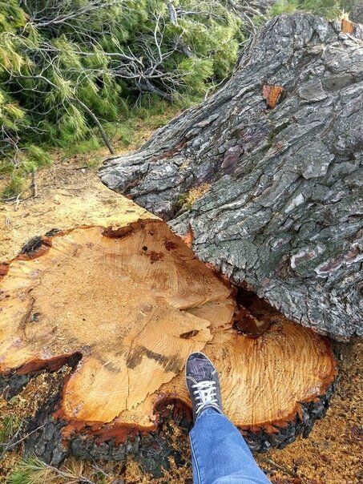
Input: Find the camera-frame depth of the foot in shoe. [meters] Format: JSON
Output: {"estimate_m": 1.75}
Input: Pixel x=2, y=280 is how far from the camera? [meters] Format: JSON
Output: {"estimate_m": 2.04}
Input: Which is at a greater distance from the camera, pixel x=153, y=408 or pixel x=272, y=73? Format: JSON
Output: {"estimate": "pixel x=272, y=73"}
